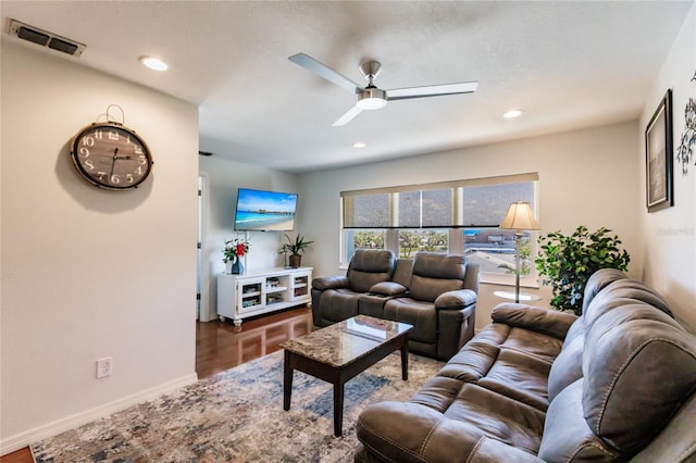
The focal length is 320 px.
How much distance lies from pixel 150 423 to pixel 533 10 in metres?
3.24

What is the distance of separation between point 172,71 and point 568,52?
2522 mm

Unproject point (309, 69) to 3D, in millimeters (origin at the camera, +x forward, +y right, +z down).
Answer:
(1702, -207, -873)

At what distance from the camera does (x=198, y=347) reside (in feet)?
11.3

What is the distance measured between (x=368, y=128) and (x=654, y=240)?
2541 mm

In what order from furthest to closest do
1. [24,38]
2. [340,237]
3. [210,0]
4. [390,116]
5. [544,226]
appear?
[340,237] > [544,226] > [390,116] > [24,38] > [210,0]

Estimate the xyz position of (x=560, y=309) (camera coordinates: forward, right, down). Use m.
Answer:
(3.00, 2.01, 0.74)

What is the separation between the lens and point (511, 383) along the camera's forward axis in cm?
167

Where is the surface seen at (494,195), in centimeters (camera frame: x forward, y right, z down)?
(393, 181, -45)

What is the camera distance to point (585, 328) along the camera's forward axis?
1548 millimetres

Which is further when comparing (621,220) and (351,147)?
(351,147)

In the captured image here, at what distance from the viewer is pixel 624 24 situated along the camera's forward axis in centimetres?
165

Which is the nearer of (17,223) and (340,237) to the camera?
(17,223)

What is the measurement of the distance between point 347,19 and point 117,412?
2.87 m

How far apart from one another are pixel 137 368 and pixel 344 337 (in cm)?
153

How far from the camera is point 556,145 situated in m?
3.49

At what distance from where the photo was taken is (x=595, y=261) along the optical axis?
8.78 ft

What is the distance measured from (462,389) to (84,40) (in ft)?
9.26

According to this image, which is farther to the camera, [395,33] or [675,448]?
[395,33]

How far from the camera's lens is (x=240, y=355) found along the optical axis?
3.19m

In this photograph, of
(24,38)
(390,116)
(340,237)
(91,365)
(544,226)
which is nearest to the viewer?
(24,38)

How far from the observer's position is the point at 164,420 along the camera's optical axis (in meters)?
2.10

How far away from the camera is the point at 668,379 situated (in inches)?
28.6
